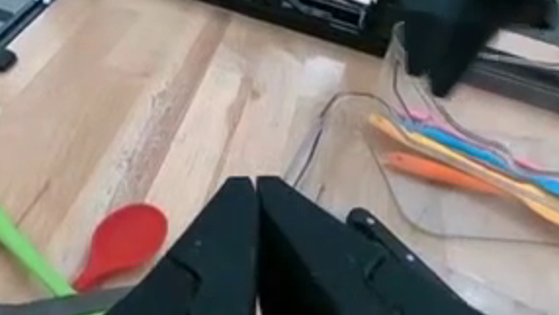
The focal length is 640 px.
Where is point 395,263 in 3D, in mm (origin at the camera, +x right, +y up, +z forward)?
(13, -12, 76)

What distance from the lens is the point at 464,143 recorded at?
2.112 ft

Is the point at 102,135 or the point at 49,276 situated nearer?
the point at 49,276

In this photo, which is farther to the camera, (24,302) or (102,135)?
(102,135)

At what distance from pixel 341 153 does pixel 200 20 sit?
0.769 feet

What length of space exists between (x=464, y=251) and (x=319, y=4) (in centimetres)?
34.7

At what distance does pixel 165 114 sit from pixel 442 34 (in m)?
0.277

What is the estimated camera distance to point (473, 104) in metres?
0.729

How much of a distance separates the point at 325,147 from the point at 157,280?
0.528 metres

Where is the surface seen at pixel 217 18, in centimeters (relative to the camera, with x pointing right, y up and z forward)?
(-7.2, 15.9, 71.1)

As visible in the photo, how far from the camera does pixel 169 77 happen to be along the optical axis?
1.971 feet

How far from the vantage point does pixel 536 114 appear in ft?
2.466

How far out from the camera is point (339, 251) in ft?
0.258

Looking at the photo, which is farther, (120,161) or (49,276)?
(120,161)

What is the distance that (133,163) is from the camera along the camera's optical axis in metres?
0.501

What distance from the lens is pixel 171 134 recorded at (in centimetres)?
54.1

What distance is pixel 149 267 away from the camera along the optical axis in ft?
1.406

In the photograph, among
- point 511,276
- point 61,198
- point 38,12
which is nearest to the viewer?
point 61,198

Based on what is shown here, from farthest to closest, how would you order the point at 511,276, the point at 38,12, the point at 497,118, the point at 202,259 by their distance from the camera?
1. the point at 497,118
2. the point at 38,12
3. the point at 511,276
4. the point at 202,259

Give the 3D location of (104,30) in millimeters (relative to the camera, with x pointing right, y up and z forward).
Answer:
(-182, 131, 628)

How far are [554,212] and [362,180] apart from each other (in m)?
0.177

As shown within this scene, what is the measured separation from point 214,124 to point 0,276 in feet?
0.785

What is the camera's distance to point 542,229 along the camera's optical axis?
1.951 feet
